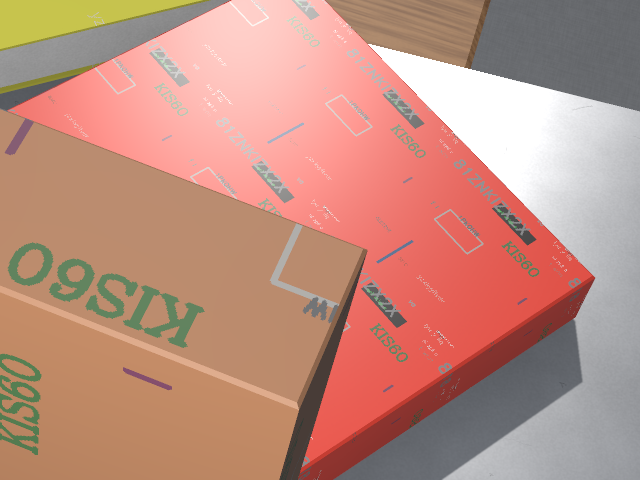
1. I'd like the distance from the camera to the spot at pixel (257,132). Tell me briefly.
About 52.1 centimeters from the camera.
2. distance from camera to the spot at pixel (191,47)? Tell me briefly.
Its depth is about 53.6 centimeters.
3. Checking: how far is the spot at pixel (258,346) from my camera right now? Tell me briefly.
Its depth is about 31.0 centimeters.
4. Camera-to-spot at pixel (419,353) range? Tell me briefly.
The spot at pixel (419,353) sits about 48.6 centimeters away.
5. Tell me the distance from the viewpoint to the spot at pixel (479,179). Tell me briefly.
52.4 centimeters or so.
6. How far from the camera would you say the spot at pixel (396,117) is? Tell me briefly.
The depth is 53.2 centimeters.
